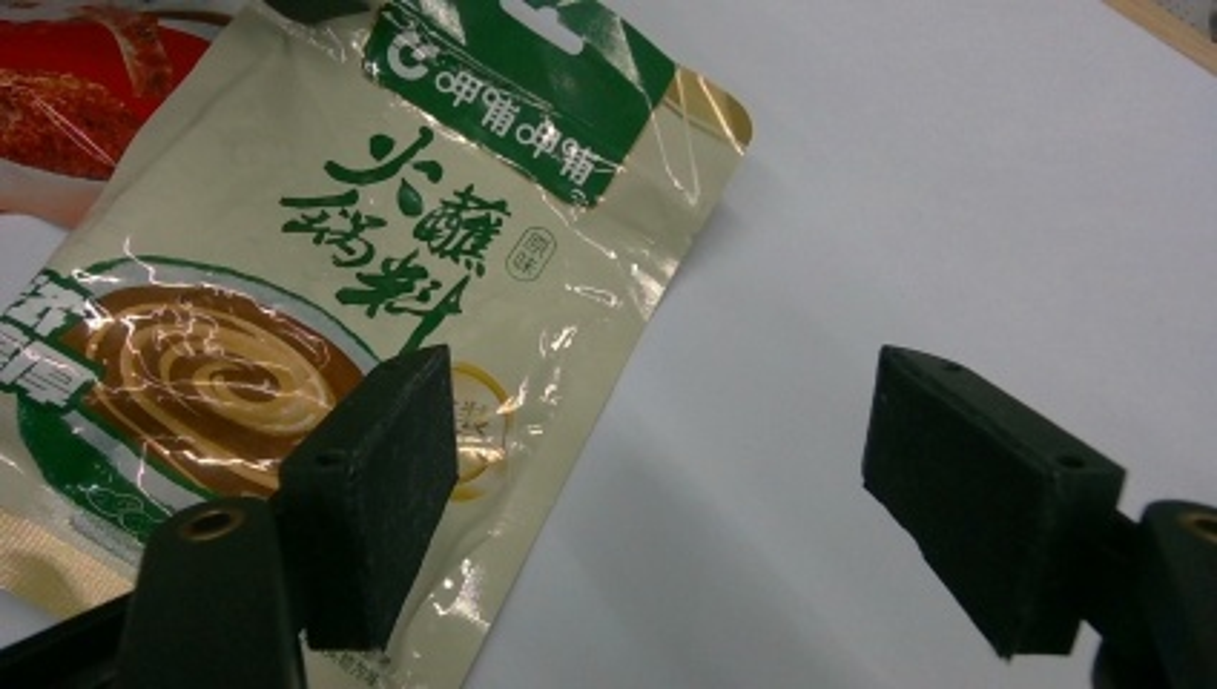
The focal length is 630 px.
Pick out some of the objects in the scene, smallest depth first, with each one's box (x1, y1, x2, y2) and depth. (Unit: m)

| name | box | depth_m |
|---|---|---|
| green and beige sauce packet | [0, 0, 752, 686] | 0.140 |
| red food packet | [0, 0, 235, 230] | 0.144 |

